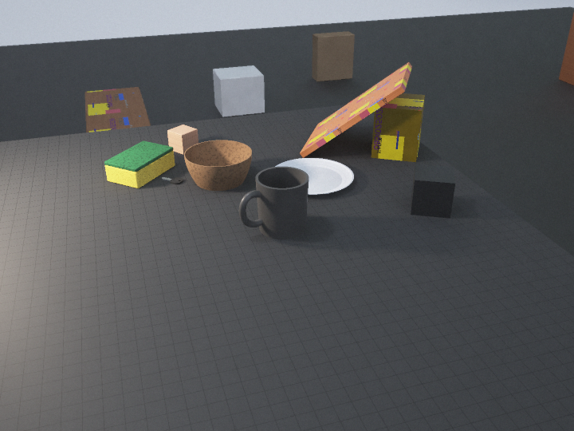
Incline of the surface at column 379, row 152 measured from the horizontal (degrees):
90
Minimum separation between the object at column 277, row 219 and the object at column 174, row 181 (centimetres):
19
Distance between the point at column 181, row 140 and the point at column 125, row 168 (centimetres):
15
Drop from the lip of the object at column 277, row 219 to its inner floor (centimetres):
8
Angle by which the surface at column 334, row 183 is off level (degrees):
1
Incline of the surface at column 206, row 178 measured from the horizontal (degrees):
73
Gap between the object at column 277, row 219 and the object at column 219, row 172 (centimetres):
10
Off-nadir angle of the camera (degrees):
61
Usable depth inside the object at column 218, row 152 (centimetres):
4
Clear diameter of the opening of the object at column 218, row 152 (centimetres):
11
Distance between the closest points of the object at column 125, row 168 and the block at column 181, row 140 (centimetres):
5
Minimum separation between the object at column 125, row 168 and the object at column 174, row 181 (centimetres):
1
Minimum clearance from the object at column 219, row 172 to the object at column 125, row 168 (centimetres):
5
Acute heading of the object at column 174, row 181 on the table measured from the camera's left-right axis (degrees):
22
